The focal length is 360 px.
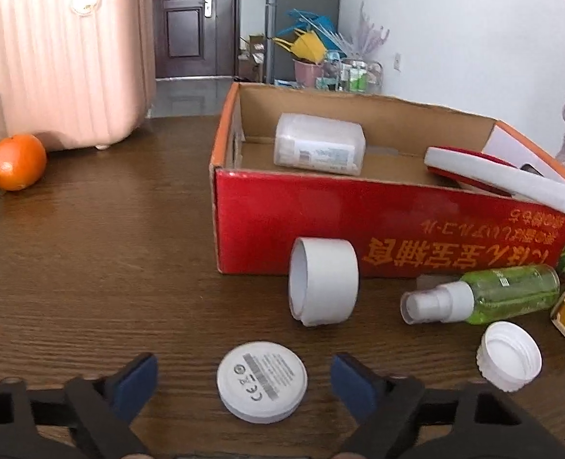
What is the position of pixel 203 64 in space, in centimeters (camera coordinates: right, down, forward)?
(-93.9, -212.3, 420.2)

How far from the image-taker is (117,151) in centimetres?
37.4

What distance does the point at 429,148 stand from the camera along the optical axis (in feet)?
1.188

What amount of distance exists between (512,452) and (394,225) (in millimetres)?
157

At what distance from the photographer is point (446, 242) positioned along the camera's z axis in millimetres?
211

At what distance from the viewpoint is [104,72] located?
318 millimetres

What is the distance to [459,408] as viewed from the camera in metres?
0.076

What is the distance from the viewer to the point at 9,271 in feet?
0.669

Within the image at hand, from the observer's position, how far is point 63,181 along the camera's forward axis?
316mm

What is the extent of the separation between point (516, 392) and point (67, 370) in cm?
24.5

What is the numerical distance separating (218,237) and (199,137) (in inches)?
9.68

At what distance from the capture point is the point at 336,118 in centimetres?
39.3

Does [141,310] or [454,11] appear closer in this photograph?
[141,310]

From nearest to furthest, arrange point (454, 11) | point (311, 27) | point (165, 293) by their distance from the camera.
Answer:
point (165, 293) → point (454, 11) → point (311, 27)

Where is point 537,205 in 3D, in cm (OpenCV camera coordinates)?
(16.8, -2.0, 19.6)

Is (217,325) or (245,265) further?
(245,265)

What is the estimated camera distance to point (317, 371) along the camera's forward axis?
0.167 meters

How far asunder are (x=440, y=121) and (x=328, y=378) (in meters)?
0.352

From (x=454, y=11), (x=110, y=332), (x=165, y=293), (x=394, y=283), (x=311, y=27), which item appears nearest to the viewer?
(x=110, y=332)

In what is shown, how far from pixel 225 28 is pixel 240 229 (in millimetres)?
4570

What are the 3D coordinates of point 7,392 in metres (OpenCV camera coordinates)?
(-0.072, 0.041, 0.068)

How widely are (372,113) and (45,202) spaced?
1.151 ft
